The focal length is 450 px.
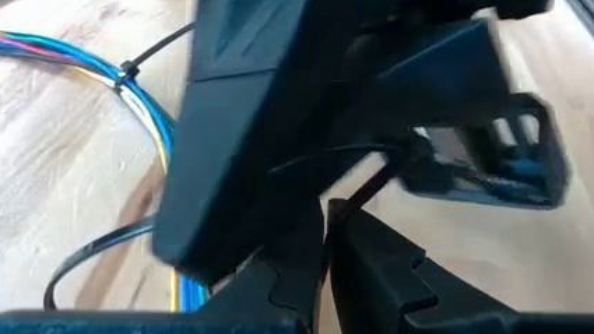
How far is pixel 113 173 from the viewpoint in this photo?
191mm

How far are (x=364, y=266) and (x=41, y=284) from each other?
127 millimetres

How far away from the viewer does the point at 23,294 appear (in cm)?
14.9

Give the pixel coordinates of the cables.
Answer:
(94,62)

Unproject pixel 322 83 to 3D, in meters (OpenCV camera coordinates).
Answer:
(0.005, -0.016, 0.084)

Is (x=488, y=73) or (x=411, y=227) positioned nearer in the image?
(x=488, y=73)

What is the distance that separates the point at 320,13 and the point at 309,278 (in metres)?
0.045

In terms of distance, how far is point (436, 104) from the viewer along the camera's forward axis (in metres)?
0.101

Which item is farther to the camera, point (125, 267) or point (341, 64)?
point (125, 267)

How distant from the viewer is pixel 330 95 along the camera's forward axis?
8.7cm

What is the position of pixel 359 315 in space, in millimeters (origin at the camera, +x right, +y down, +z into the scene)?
(10, 25, 78)

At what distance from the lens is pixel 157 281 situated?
156 millimetres

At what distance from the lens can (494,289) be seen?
15.9 cm

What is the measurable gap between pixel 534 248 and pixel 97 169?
17.8 cm

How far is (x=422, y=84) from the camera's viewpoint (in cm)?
9.7

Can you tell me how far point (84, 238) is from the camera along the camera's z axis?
0.166m

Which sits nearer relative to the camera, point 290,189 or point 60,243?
point 290,189
